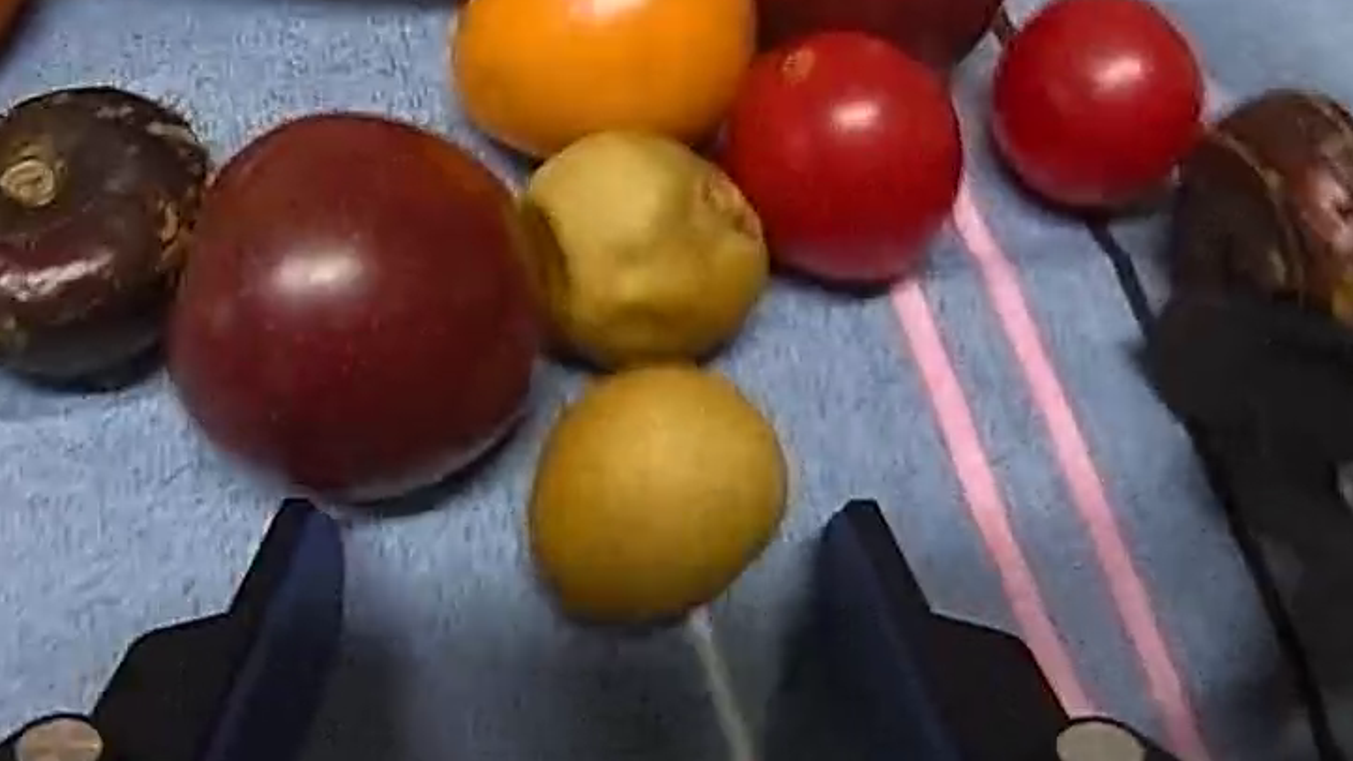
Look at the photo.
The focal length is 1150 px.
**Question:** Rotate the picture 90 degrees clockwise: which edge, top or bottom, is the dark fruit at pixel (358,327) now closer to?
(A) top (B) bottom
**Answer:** (A) top

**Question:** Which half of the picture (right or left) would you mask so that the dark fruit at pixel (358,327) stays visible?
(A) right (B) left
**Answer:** (A) right

